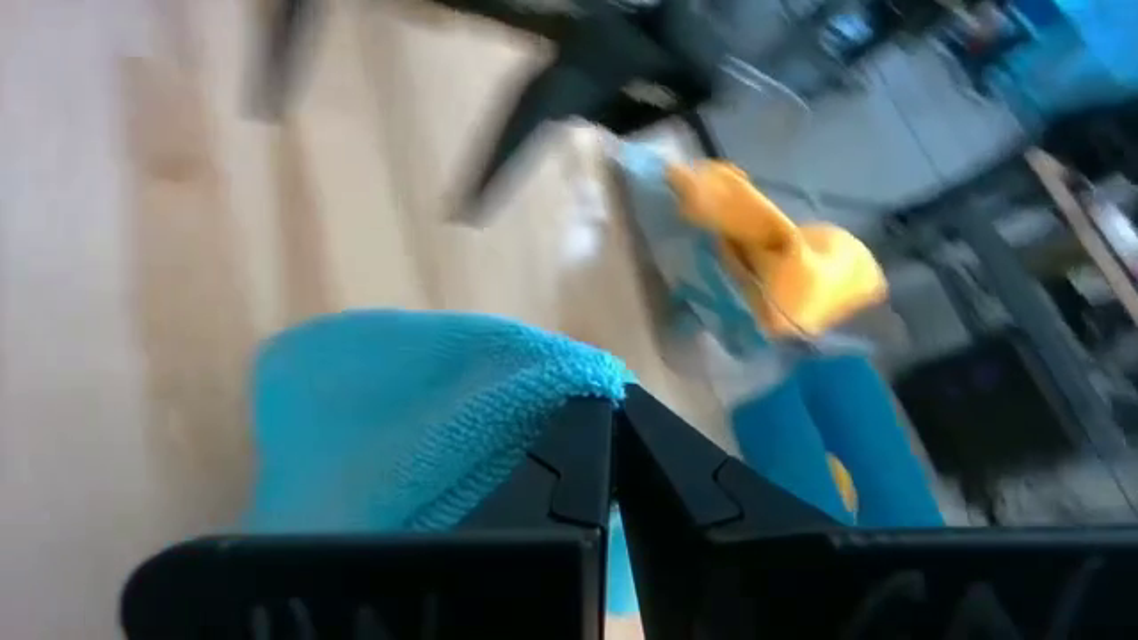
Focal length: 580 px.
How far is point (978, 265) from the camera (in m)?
2.618
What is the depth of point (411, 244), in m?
0.343
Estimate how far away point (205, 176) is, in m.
0.288
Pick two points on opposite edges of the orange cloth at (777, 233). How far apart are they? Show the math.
Physical size: about 14.5 cm
Edge pixels: (731, 165), (838, 323)
Apparent size = sqrt((838 - 731)^2 + (323 - 165)^2) = 191 px
